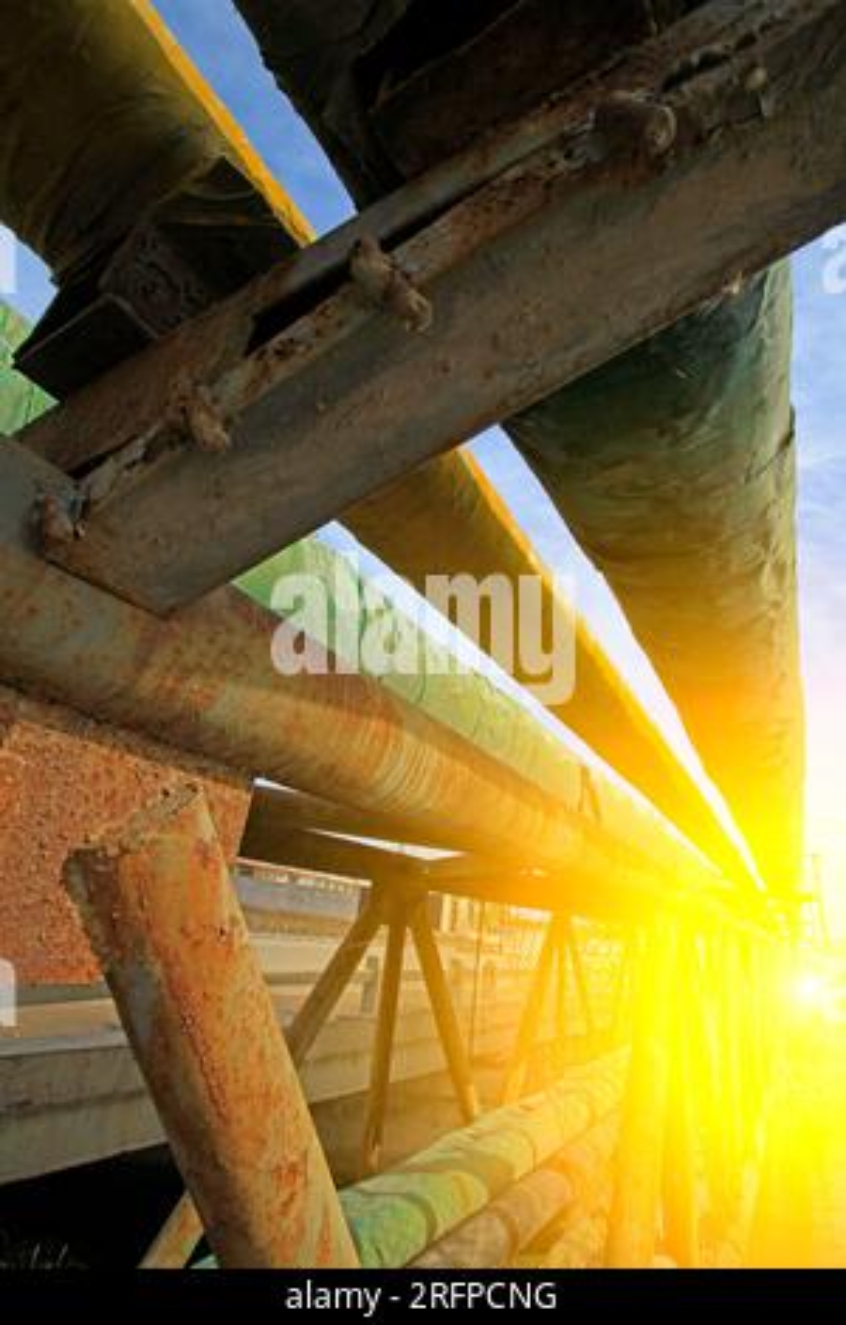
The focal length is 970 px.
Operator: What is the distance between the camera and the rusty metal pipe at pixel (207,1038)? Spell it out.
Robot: One hundred thirty-two centimetres.
